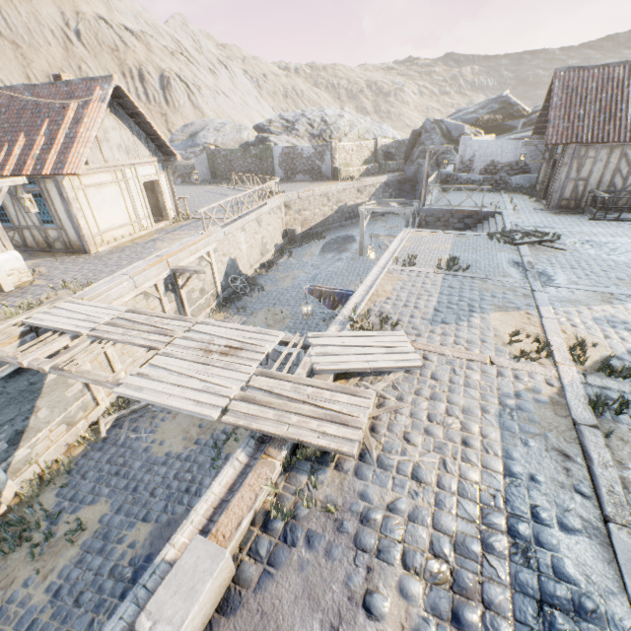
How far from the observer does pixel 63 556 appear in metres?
6.30

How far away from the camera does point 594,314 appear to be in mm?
7152

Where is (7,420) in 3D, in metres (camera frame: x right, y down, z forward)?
(-7.05, 2.40, 7.21)

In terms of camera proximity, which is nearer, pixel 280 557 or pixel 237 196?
pixel 280 557

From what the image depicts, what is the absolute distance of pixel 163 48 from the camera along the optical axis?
192ft

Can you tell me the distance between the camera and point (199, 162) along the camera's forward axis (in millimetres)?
31578

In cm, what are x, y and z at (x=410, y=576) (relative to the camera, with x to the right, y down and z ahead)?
(93, 256, 310)

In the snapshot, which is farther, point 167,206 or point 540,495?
point 167,206

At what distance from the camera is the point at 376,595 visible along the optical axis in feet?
9.80

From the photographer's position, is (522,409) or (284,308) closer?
(522,409)

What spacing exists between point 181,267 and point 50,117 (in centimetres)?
772

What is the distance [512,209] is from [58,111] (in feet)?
66.8

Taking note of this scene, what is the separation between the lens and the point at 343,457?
4.26 metres

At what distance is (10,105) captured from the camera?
1279 centimetres

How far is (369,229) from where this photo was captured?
26.4 meters

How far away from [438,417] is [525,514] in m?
1.50

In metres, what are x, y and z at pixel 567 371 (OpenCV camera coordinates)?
(4.36, 0.96, 5.46)

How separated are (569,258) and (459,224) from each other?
7.77m

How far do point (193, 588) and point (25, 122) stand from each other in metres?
17.2

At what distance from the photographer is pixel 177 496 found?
23.8 ft

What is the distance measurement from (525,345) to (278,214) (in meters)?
19.1

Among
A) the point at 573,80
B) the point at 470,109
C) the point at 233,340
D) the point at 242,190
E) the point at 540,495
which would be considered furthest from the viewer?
the point at 470,109

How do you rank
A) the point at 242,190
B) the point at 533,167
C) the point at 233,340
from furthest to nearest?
1. the point at 242,190
2. the point at 533,167
3. the point at 233,340
